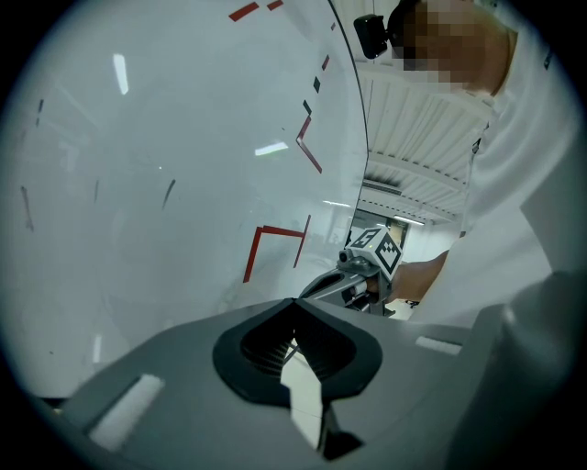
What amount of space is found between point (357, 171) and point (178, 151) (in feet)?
2.397

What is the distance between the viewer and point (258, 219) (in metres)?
0.173

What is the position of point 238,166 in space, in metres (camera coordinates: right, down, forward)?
(-0.056, -0.068, 0.126)

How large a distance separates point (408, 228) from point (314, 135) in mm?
6057

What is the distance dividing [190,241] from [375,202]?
5233 millimetres

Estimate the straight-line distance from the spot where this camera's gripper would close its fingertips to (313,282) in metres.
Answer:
0.147

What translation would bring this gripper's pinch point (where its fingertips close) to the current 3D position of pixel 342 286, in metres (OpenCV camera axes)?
(0.062, 0.024, 0.077)

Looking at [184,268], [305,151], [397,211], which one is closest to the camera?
[184,268]

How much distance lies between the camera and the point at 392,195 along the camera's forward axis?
118.91 inches

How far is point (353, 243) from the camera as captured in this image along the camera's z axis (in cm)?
25.7

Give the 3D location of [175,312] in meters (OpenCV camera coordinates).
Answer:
(-0.117, 0.079, 0.101)

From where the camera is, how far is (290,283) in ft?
1.018

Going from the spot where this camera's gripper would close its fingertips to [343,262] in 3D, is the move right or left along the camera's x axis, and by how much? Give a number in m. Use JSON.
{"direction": "right", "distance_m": 0.085}

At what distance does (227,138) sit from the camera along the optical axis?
0.349 ft

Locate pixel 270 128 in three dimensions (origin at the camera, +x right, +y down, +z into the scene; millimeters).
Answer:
(-28, -125, 142)

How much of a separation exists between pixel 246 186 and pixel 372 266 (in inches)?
8.32

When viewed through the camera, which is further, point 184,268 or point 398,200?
point 398,200

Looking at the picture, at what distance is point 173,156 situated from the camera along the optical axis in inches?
2.97

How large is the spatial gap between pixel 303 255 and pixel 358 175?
599 mm

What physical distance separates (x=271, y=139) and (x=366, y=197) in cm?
488.6

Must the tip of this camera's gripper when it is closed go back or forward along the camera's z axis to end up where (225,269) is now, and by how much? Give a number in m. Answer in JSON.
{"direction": "forward", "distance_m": 0.038}

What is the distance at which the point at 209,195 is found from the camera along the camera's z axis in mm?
111

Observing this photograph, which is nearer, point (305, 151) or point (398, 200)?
point (305, 151)

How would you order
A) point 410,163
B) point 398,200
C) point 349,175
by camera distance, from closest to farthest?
point 349,175, point 410,163, point 398,200

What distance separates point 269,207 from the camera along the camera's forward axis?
184mm

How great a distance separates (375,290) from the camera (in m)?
0.200

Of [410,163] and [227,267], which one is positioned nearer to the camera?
[227,267]
